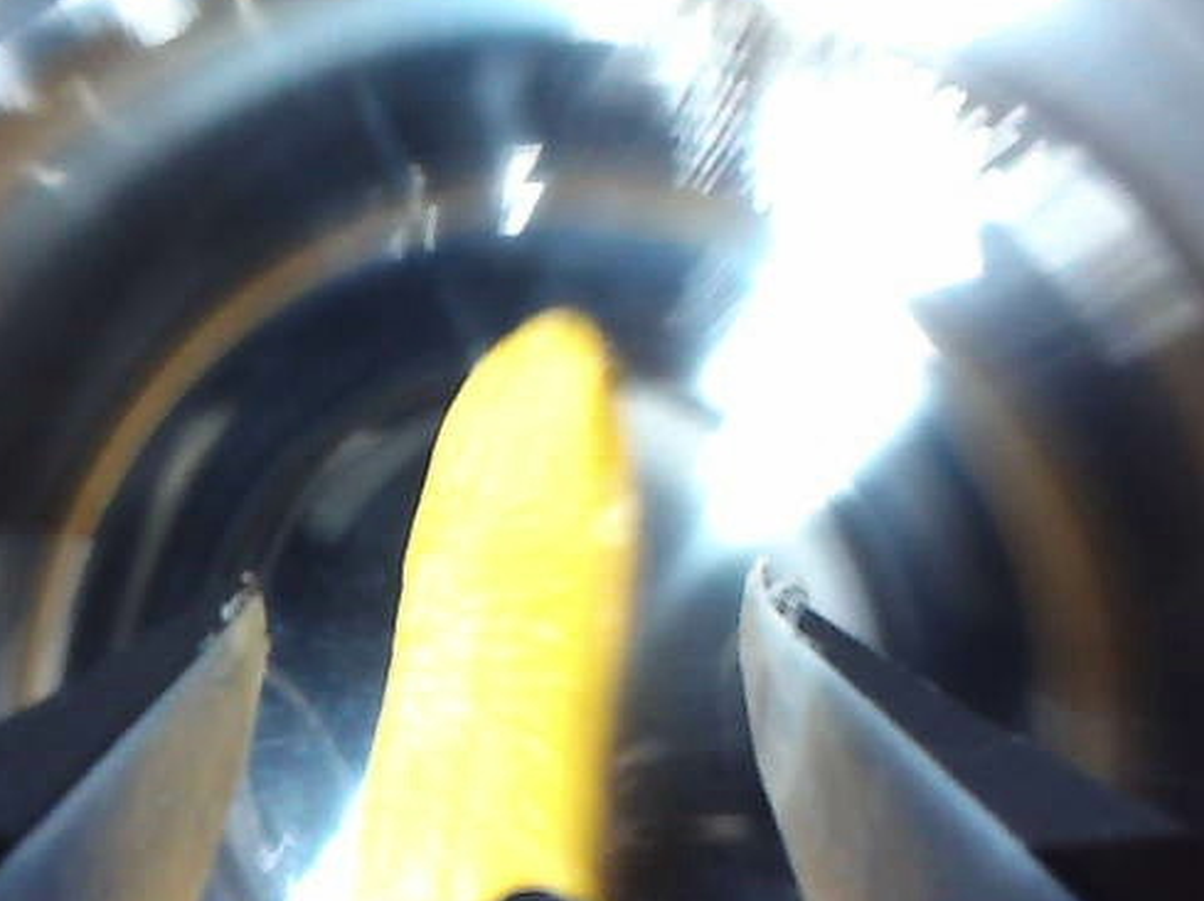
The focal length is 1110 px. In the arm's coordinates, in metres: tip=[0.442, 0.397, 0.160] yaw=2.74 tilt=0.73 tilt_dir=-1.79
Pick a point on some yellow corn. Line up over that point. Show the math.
Yellow corn: pixel (513, 619)
Spot straight below the gripper: (573, 694)
Error right in the image ≈ -0.009 m
Error up in the image ≈ 0.011 m
Image right, in the arm's axes = (cos(yaw), sin(yaw)) = (cos(2.74), sin(2.74)) = (-0.920, 0.391)
Image up, in the arm's axes = (-sin(yaw), cos(yaw)) = (-0.391, -0.920)
Move = error right × image right + error up × image up = -0.009 × (-0.920, 0.391) + 0.011 × (-0.391, -0.920) = (0.004, -0.014) m
Goal = tip + move = (0.442, 0.397) + (0.004, -0.014) = (0.446, 0.383) m
Distance to move = √(0.004² + (-0.014)²) = 0.015 m
Lined up to begin with (within 0.02 m)? 0.015 < 0.02, so yes
